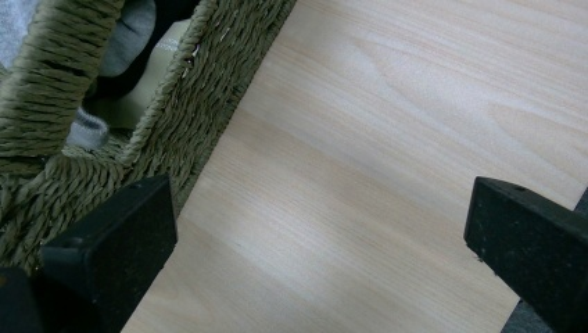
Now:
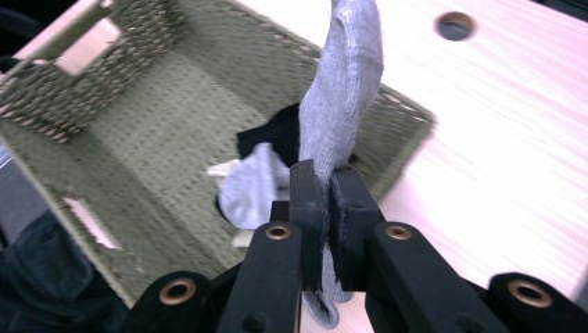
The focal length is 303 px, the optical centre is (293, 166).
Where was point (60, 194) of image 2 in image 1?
out of view
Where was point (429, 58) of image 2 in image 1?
out of view
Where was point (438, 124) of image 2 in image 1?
out of view
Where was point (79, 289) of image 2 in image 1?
out of view
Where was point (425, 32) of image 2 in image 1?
out of view
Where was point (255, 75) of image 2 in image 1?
out of view
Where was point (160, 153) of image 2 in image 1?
out of view
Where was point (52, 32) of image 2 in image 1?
out of view
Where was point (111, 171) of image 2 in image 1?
out of view
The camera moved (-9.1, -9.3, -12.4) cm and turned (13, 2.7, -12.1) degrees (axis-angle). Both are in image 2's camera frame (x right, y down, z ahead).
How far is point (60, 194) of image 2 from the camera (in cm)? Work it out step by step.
Match in image 1: out of view, so can't triangulate
Depth ~ 27.7 cm
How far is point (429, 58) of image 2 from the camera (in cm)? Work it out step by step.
Match in image 1: out of view, so can't triangulate
Depth ~ 38.4 cm
